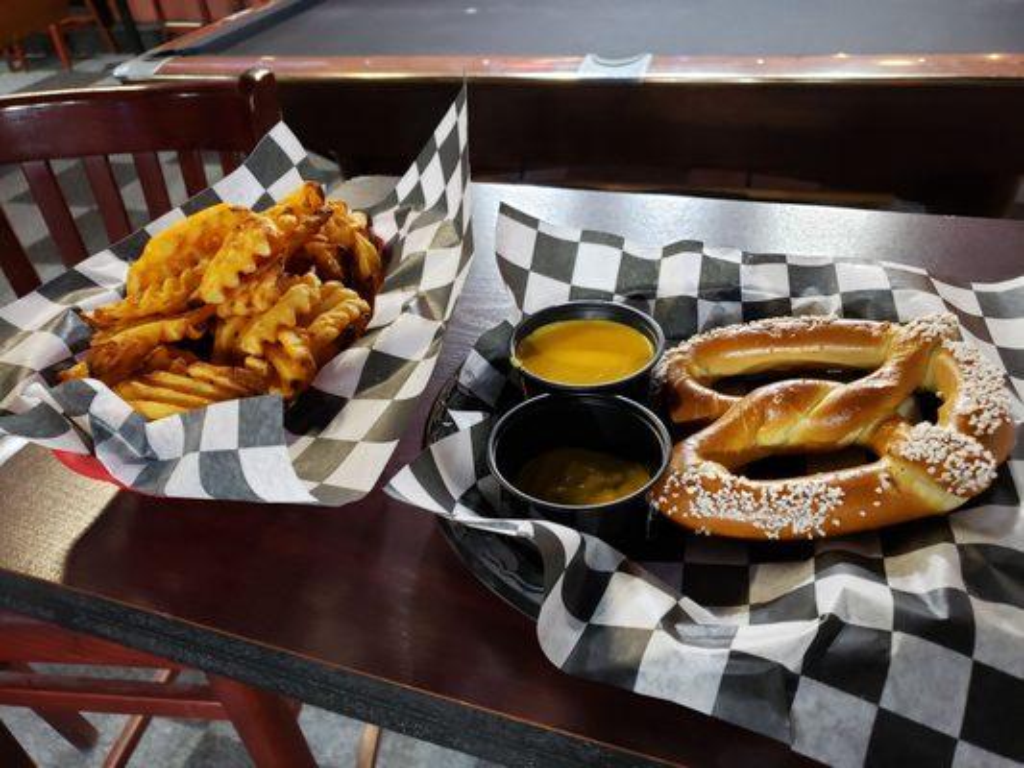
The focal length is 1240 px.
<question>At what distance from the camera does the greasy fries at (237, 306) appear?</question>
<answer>565 millimeters</answer>
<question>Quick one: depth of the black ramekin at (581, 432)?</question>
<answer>524 millimeters</answer>
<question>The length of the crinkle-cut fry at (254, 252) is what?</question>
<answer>69 millimeters</answer>
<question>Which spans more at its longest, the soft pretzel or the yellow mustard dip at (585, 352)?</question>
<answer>The soft pretzel</answer>
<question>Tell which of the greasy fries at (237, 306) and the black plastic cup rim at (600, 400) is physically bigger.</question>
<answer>The greasy fries</answer>
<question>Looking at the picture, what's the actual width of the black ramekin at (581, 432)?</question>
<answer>69 millimeters</answer>
